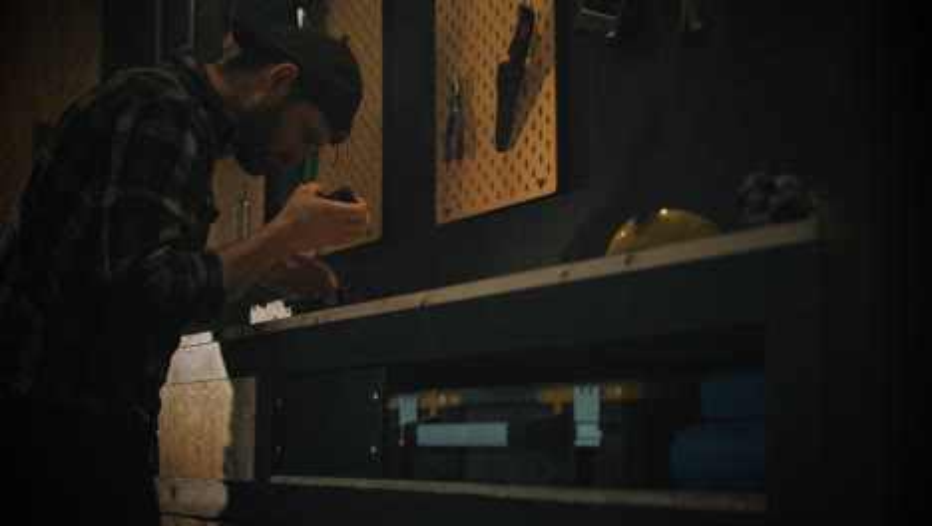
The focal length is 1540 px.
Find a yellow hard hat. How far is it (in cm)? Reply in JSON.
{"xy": [660, 230], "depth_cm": 335.1}
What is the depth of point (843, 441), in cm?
274.2
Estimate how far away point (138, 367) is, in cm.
365.7
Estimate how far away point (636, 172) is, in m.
3.912
